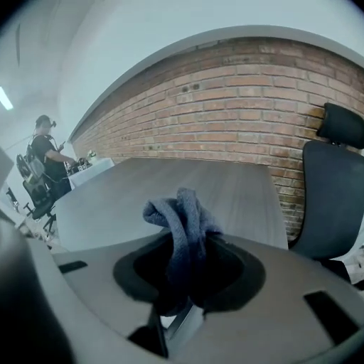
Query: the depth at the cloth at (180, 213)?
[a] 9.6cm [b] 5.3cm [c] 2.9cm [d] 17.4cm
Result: a
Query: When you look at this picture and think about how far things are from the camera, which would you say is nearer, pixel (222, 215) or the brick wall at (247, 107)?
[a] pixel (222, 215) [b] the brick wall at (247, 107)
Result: a
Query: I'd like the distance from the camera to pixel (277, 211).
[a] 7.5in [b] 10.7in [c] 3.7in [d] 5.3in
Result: b
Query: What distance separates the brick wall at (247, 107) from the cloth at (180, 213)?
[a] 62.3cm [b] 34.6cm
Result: a
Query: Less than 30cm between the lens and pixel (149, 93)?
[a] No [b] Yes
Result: a
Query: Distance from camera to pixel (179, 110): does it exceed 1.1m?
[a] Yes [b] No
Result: b
